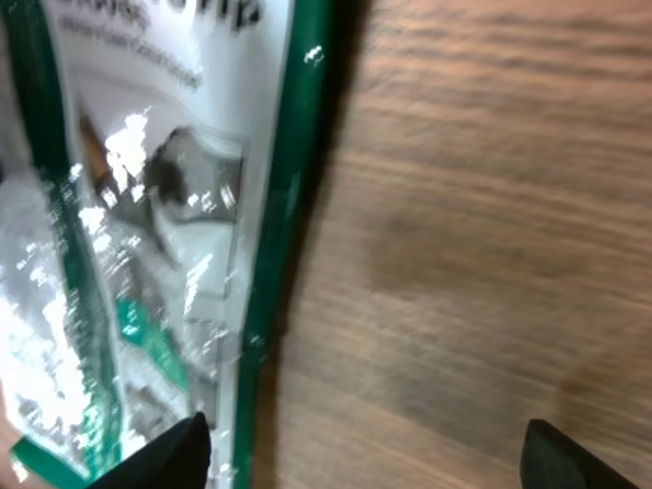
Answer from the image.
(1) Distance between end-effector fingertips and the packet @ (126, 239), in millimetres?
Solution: 90
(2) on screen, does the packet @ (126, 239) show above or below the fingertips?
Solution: above
